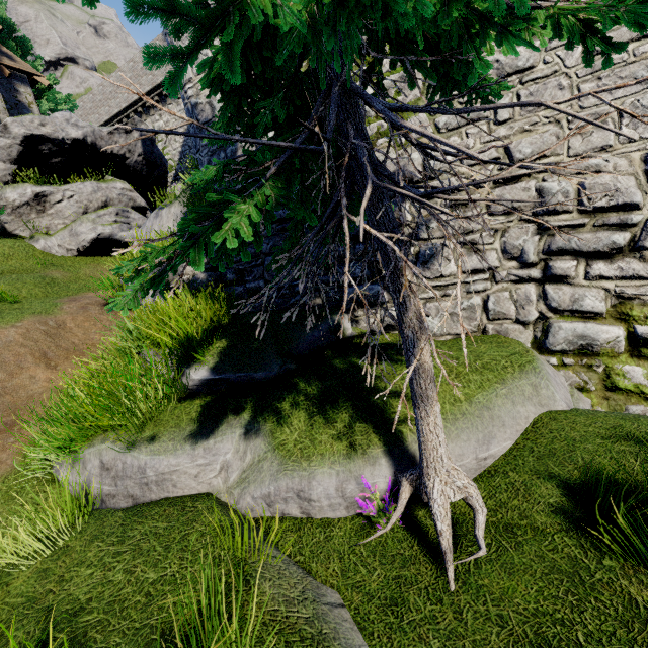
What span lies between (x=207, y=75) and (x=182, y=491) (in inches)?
177

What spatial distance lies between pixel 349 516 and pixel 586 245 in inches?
182

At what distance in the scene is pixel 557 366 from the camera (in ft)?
15.5

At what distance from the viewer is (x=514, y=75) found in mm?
4770

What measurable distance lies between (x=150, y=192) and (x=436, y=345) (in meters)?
16.6

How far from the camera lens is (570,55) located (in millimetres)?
4457

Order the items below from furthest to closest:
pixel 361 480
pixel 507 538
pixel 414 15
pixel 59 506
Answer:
pixel 59 506 → pixel 361 480 → pixel 507 538 → pixel 414 15

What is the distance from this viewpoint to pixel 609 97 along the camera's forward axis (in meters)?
4.40

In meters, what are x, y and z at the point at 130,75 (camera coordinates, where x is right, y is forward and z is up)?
(-14.30, 23.89, 18.33)

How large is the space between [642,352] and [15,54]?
3231 cm

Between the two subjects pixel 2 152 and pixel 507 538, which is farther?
pixel 2 152

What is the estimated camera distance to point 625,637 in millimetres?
2014

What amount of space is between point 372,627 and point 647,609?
182 cm

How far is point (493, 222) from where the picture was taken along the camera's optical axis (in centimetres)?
495

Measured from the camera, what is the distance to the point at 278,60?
5.74 feet

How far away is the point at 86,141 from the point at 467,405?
16812mm

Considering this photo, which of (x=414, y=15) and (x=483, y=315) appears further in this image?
(x=483, y=315)

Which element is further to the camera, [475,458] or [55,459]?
[55,459]

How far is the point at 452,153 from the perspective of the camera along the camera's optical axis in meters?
2.62

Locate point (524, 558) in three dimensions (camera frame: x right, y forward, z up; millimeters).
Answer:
(1646, 2654, -1920)

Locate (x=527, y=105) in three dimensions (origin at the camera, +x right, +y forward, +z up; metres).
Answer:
(1.05, 1.67, 1.12)

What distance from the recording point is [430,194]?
226 centimetres

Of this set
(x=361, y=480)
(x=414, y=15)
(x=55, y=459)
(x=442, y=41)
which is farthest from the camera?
(x=55, y=459)
